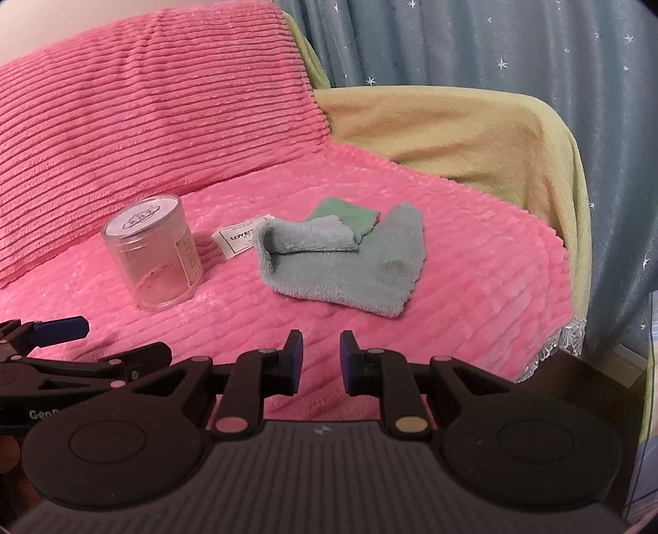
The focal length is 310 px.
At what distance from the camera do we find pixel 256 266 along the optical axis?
0.320 meters

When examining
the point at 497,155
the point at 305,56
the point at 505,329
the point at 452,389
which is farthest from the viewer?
the point at 305,56

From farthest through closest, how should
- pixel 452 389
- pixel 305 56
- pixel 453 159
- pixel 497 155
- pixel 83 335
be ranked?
pixel 305 56
pixel 453 159
pixel 497 155
pixel 83 335
pixel 452 389

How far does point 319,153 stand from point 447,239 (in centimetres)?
43.2

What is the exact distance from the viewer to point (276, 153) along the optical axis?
0.618m

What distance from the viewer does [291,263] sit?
0.918 feet

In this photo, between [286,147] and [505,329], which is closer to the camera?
[505,329]

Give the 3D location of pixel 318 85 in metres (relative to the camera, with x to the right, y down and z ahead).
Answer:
(-0.027, -0.474, 0.682)

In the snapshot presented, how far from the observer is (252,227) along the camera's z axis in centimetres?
39.0

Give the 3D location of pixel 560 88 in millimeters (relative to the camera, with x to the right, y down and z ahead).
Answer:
(439, -345, 376)

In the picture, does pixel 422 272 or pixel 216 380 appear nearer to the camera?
pixel 216 380

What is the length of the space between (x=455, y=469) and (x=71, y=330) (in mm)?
281

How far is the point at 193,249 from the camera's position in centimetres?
28.6

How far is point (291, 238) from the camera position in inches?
11.09

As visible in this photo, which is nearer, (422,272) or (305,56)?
(422,272)

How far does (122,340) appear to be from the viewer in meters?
0.238

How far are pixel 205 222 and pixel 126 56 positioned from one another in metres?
0.399

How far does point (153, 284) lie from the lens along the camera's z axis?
0.252 meters

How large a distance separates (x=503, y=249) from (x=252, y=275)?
29.1cm

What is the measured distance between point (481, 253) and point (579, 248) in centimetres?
17.6

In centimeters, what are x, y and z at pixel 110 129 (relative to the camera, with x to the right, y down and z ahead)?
(-39.3, -25.4, 40.2)

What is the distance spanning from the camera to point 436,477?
4.2cm

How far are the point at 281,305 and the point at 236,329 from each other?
0.046m
